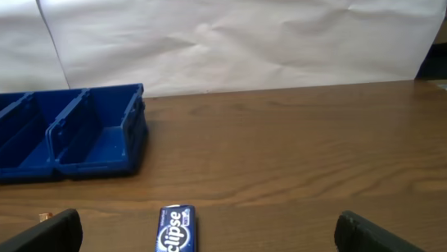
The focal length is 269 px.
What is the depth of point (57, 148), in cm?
35.7
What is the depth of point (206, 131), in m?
0.482
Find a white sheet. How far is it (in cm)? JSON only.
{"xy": [235, 27], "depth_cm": 54.8}
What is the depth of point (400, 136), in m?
0.438
